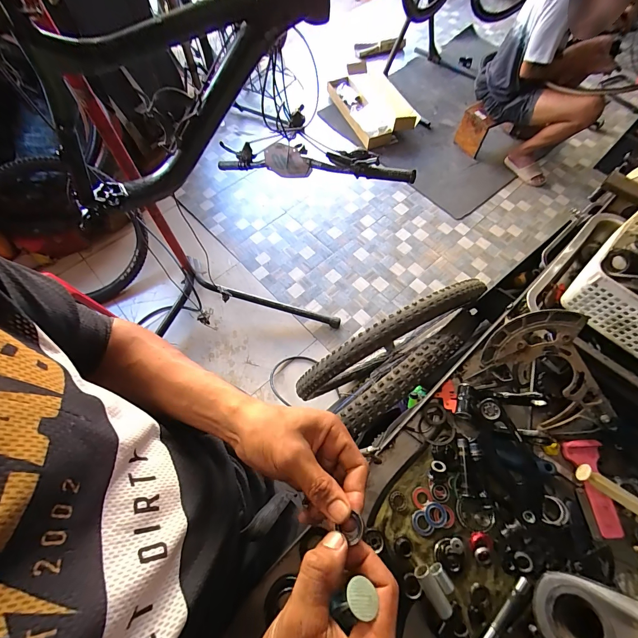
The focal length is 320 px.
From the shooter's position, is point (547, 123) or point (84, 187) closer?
point (84, 187)

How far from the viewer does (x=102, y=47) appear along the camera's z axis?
21.34 inches

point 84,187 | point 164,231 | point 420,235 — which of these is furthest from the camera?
point 420,235

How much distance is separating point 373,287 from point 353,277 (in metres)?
0.114

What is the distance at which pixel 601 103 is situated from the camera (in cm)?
142.1

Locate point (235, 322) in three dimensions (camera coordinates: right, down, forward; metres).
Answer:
(-0.392, 0.015, 1.512)

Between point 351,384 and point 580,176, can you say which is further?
point 580,176

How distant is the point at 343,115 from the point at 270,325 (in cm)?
147.4

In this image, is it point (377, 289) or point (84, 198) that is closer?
point (84, 198)

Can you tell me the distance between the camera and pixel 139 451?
0.922 ft

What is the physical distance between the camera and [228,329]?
151.0 cm

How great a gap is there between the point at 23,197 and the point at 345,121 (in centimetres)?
174.8

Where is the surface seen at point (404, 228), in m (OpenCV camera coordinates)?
(0.467, -0.495, 1.743)

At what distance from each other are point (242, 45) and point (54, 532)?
83.2cm

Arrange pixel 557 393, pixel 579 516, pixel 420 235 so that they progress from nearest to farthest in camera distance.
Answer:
pixel 579 516 → pixel 557 393 → pixel 420 235

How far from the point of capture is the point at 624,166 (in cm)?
71.5

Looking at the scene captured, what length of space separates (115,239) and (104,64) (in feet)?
4.231

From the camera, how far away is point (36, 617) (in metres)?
0.160

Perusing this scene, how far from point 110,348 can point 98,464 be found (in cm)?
17.1

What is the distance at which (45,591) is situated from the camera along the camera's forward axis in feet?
0.557

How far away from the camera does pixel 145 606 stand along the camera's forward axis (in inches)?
8.60

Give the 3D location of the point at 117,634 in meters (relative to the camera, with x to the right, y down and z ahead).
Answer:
(-0.122, 0.191, 0.193)

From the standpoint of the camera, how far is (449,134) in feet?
6.741
